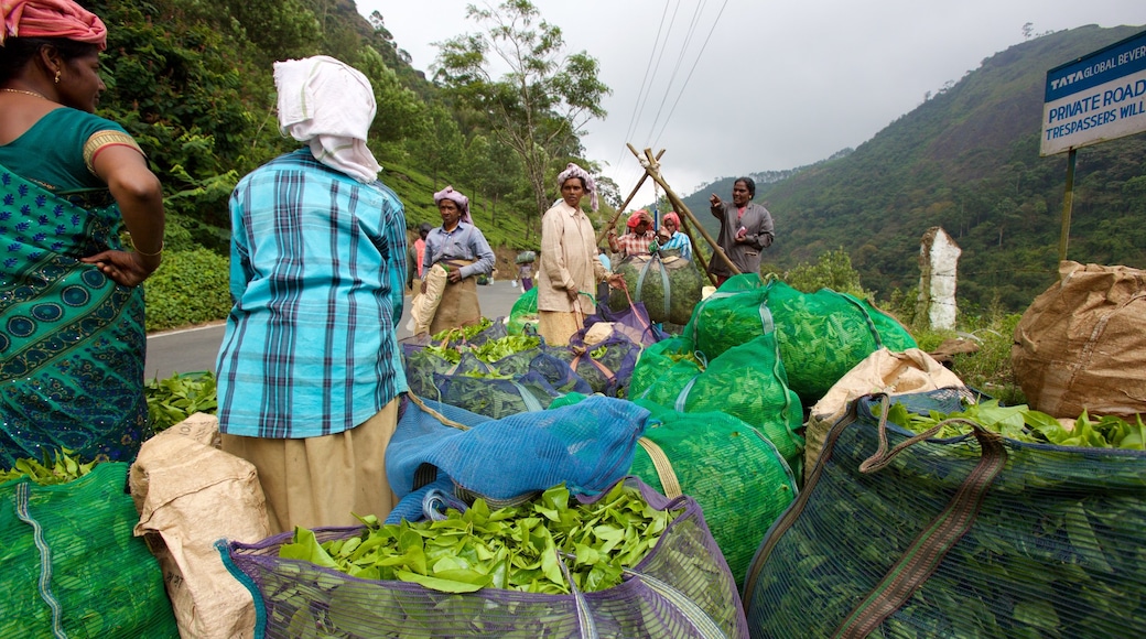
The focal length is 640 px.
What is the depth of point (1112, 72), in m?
2.59
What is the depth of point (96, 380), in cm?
142.0
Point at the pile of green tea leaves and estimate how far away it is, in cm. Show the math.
Position in the image: (503, 545)
Edge pixels: (279, 555), (681, 511)
Size in pixels = sqrt((681 - 279)^2 + (555 - 511)^2) = 404 px
Actual size: about 66.6 cm
Depth = focal length * actual size / size in pixels = 640 * 66.6 / 404 = 105.5 cm
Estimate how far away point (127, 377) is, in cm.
148.8
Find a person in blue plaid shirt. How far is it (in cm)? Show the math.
Position in the image: (316, 307)
Edge pixels: (310, 527), (320, 56)
Size in pixels = sqrt((320 - 310)^2 + (527 - 56)^2) = 471 px
Actual size: about 102.9 cm
Depth = focal length * actual size / size in pixels = 640 * 102.9 / 471 = 139.8 cm
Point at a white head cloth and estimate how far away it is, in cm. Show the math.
Position in the image: (327, 112)
Edge pixels: (293, 60), (373, 180)
Size in pixels = sqrt((373 - 293)^2 + (180 - 60)^2) = 144 px
Actual size: about 31.6 cm
Depth = focal length * actual size / size in pixels = 640 * 31.6 / 144 = 140.4 cm
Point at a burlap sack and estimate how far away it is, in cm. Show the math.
Position in the image: (872, 381)
Edge pixels: (803, 434), (930, 356)
Size in pixels = sqrt((930 - 803)^2 + (434 - 356)^2) = 149 px
Actual size: about 40.7 cm
Depth = focal length * actual size / size in pixels = 640 * 40.7 / 149 = 174.8 cm
